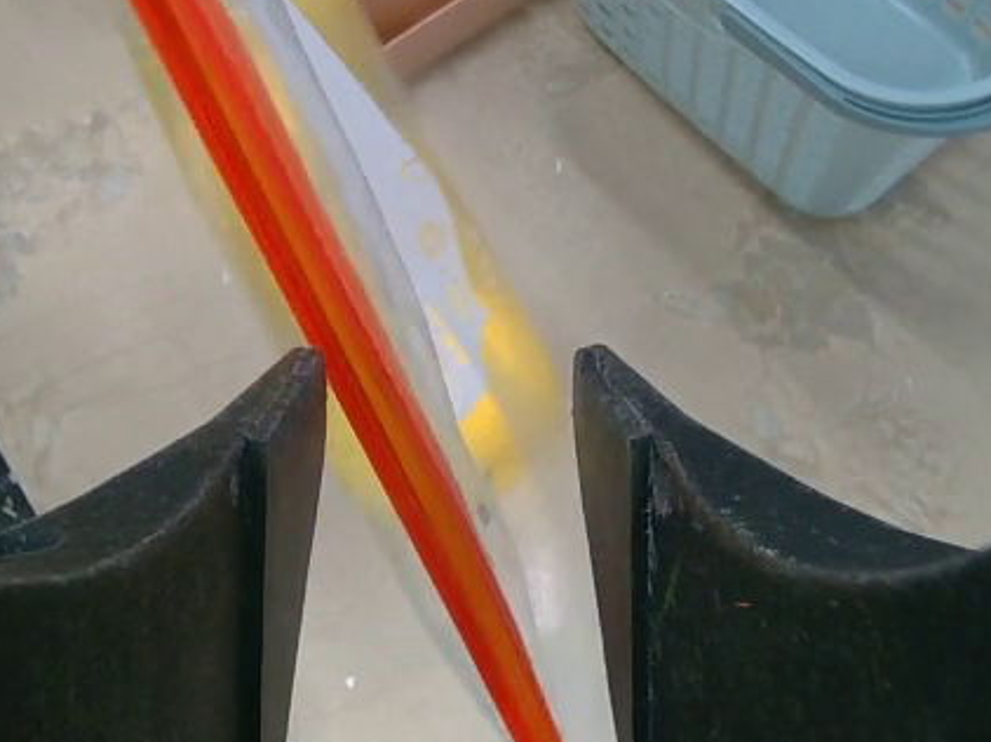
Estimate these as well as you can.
**Question:** Where in the image do you see a red zip strip, and how far from the camera (in centimetres)?
**Answer:** column 231, row 132, 13.2 centimetres

